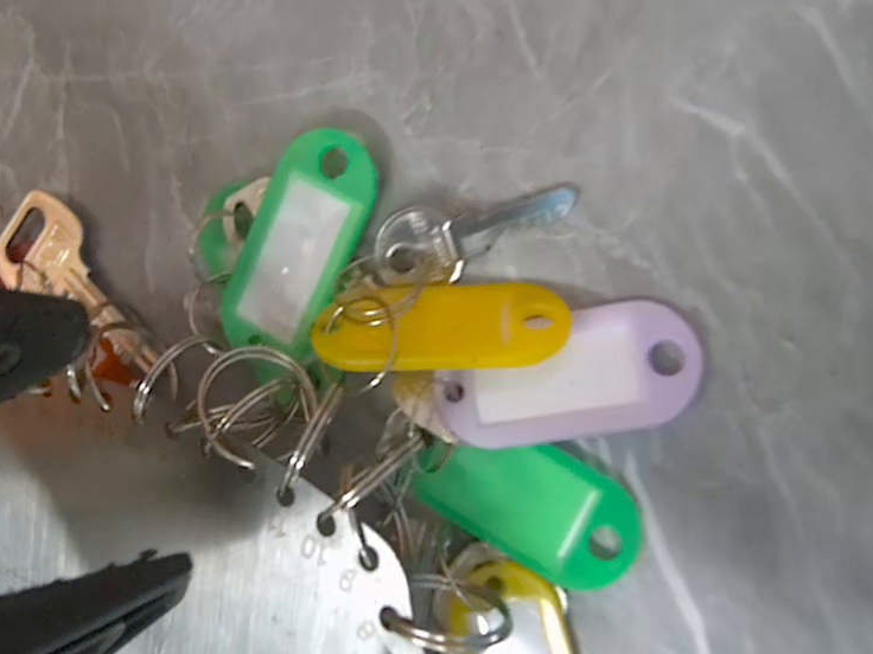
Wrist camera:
Would you say the green tag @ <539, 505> is narrower than 0.04m? Write 1 for yes and 0 for no. Answer: 1
To place the green tag at the silver key @ <427, 243>, would a person move it down or up in the picture? Answer: up
Compared with the yellow-tagged key @ <403, 327>, is the green tag further right or left in the photo? Answer: right
As seen in the frame, should the yellow-tagged key @ <403, 327> be carried up or down to reach the green tag? Answer: down
